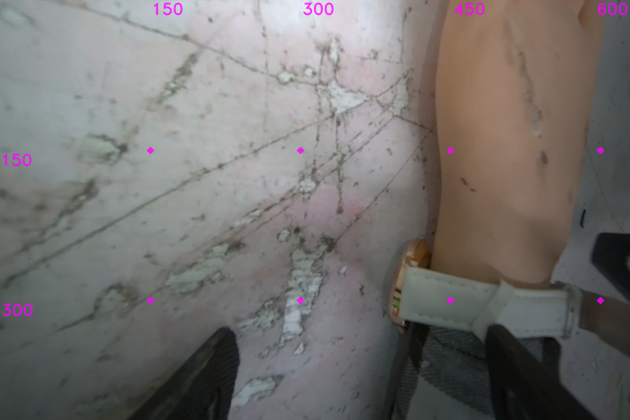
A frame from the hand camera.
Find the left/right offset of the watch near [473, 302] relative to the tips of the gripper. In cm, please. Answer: Maybe 3.9 centimetres to the right.
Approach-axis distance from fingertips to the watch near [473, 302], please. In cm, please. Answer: Looks like 1.4 centimetres.
